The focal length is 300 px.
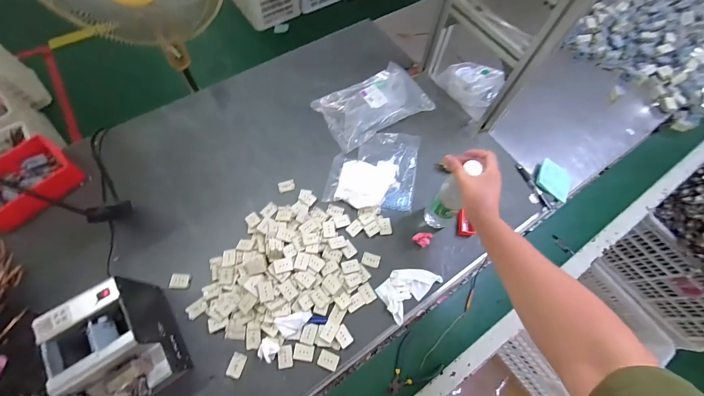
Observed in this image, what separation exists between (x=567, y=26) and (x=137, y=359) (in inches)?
36.55

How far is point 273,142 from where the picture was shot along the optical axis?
76.3 centimetres

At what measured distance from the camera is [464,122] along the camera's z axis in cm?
80.9

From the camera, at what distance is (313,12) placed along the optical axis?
1.970 meters

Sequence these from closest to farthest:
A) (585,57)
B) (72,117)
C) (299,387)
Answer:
(299,387), (585,57), (72,117)

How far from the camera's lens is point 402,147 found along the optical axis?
74.9 cm

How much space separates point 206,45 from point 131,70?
469 mm

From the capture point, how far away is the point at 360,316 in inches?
23.54

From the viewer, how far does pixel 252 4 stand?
5.853ft

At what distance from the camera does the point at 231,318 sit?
1.917ft

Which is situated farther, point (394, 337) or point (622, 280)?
point (622, 280)

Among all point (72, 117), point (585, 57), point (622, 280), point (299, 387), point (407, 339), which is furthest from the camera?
point (72, 117)

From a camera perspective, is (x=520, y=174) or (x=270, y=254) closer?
(x=270, y=254)

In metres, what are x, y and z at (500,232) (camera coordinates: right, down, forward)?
(0.209, 0.049, 0.416)

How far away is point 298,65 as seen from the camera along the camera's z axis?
0.906 metres

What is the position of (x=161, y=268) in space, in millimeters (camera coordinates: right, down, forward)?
(-397, 147, 619)

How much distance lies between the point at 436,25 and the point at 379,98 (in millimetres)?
249

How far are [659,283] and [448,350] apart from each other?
2.821ft

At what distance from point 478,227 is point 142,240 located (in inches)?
26.45

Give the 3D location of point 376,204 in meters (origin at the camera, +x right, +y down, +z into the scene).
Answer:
(0.057, 0.014, 0.686)

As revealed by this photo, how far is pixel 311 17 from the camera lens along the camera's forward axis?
1.982 metres

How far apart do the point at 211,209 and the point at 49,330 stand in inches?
12.66

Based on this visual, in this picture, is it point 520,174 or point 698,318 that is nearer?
point 520,174
